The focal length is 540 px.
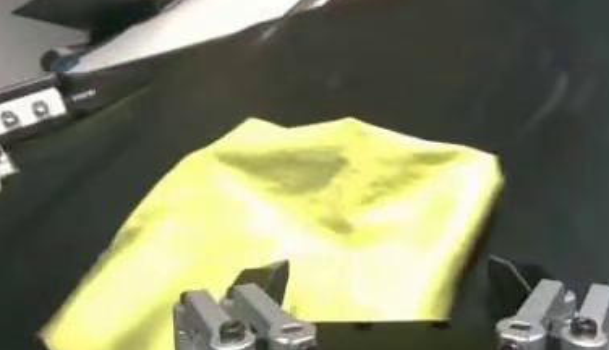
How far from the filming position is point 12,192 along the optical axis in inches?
31.63

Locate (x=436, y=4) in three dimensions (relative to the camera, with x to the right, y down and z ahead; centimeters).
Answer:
(13.1, -17.0, 51.1)

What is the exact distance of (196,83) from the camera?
738 millimetres

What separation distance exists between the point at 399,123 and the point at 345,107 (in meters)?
0.074

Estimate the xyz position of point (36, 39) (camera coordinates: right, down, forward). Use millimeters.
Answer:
(-1729, -885, 3618)

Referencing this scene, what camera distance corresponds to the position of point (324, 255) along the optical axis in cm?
26.3

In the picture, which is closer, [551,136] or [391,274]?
[391,274]

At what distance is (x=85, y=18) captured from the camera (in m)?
1.610

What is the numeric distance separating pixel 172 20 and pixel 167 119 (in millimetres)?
701

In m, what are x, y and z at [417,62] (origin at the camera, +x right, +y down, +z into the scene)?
(0.095, -0.095, 0.439)

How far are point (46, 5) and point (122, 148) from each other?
108.1cm

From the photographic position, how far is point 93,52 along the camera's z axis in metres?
1.549

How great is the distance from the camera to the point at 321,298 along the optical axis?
10.13 inches

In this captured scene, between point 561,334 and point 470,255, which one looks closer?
point 561,334

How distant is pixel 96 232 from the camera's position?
527 millimetres

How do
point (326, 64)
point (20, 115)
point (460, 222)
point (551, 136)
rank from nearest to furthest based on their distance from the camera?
point (20, 115), point (460, 222), point (551, 136), point (326, 64)

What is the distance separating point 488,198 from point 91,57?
4.685 feet

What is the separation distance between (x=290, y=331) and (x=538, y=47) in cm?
29.7

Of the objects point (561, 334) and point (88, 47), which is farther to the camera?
point (88, 47)

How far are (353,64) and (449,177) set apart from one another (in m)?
0.274

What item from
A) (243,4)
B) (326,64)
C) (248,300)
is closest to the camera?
(248,300)

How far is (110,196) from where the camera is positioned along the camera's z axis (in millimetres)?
583

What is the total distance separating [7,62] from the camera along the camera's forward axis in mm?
3570
